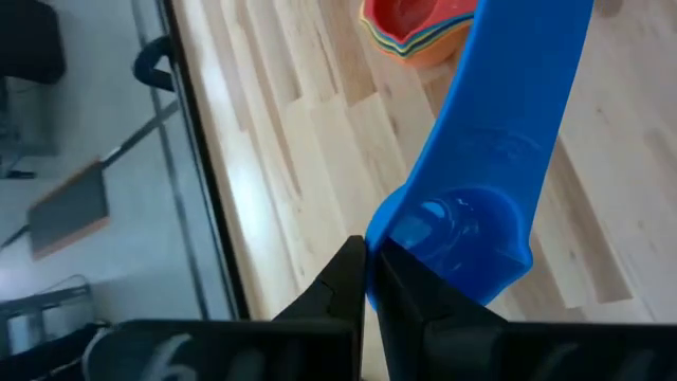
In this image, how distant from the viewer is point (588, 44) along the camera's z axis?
0.27 m

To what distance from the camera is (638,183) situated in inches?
9.98

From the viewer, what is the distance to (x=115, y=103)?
7.871 feet

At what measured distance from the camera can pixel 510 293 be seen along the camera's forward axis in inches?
11.79

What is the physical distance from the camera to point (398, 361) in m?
0.08

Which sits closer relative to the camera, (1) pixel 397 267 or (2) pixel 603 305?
(1) pixel 397 267

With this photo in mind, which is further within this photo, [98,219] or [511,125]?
[98,219]

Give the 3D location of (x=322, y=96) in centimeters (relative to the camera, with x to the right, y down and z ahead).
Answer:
(-2.2, -11.4, 40.5)

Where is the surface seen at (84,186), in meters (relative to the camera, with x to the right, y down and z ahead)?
(-2.021, -0.053, 2.668)

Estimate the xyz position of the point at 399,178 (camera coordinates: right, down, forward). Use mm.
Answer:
(60, -16, 354)

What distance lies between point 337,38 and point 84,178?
3040 mm

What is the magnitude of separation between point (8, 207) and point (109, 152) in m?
2.06

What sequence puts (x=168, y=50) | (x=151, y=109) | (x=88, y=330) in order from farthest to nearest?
(x=88, y=330) → (x=151, y=109) → (x=168, y=50)

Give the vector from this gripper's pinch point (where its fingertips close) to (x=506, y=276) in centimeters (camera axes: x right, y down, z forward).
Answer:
(4.5, 0.9, 0.5)

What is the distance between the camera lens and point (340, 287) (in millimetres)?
71

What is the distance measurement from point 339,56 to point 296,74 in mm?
62

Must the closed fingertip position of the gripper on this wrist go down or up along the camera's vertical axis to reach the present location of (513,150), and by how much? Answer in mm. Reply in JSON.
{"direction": "up", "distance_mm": 31}

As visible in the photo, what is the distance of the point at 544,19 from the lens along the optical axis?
8.4 cm

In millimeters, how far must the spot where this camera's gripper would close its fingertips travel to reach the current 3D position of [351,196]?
275

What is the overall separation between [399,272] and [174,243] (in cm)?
223.3

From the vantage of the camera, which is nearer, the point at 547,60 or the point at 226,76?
the point at 547,60

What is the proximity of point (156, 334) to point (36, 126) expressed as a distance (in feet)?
13.52

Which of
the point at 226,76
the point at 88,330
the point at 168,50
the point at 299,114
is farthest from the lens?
the point at 88,330

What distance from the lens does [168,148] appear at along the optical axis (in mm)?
2062

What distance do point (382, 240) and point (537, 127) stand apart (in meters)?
0.05

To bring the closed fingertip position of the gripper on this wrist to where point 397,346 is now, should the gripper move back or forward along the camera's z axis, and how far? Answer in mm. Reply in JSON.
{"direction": "back", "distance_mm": 33}

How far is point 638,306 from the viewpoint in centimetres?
25.4
